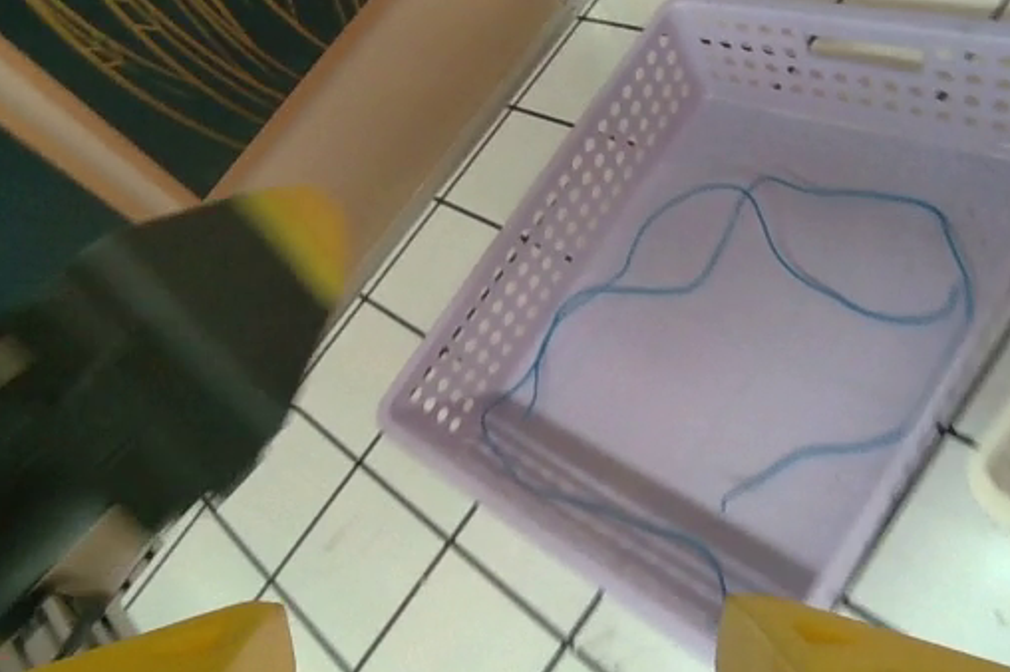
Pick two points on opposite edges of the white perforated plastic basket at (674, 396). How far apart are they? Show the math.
Actual size: about 33.5 cm
Edges: (567, 558), (938, 16)
Size in pixels = sqrt((938 - 567)^2 + (558 - 16)^2) = 657 px
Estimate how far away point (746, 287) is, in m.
0.472
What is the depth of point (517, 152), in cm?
62.1
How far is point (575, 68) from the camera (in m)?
0.635
